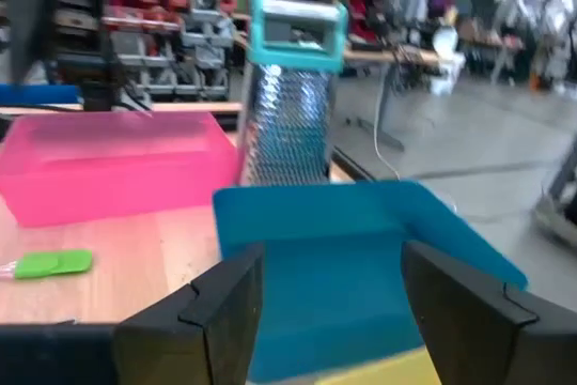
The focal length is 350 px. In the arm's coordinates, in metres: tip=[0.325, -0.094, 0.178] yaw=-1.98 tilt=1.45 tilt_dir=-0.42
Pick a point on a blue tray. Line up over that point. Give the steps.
Blue tray: pixel (333, 229)
Going straight down, the gripper lands: below the image
Gap right in the image: about 0.049 m
Gap up in the image: about 0.264 m
Image right, in the arm's axes = (cos(yaw), sin(yaw)) = (cos(-1.98), sin(-1.98)) = (-0.398, -0.917)
Image up, in the arm's axes = (-sin(yaw), cos(yaw)) = (0.917, -0.398)
Move = gap right * image right + gap up * image up = 0.049 * (-0.398, -0.917) + 0.264 * (0.917, -0.398) = (0.223, -0.150) m
Goal = tip + move = (0.325, -0.094) + (0.223, -0.150) = (0.548, -0.244) m
Length of the move = sqrt(0.223^2 + (-0.150)^2) = 0.269 m
Lined up already (within 0.02 m)? 0.269 >= 0.02, so no
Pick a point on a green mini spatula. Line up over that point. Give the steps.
Green mini spatula: pixel (46, 263)
Going straight down, the gripper lands: below the image
Gap right in the image: about -0.231 m
Gap up in the image: about 0.167 m
Image right, in the arm's axes = (cos(yaw), sin(yaw)) = (cos(-1.98), sin(-1.98)) = (-0.398, -0.917)
Image up, in the arm's axes = (-sin(yaw), cos(yaw)) = (0.917, -0.398)
Move = gap right * image right + gap up * image up = -0.231 * (-0.398, -0.917) + 0.167 * (0.917, -0.398) = (0.245, 0.145) m
Goal = tip + move = (0.325, -0.094) + (0.245, 0.145) = (0.570, 0.051) m
Length of the move = sqrt(0.245^2 + 0.145^2) = 0.285 m
Lined up already (within 0.02 m)? 0.285 >= 0.02, so no
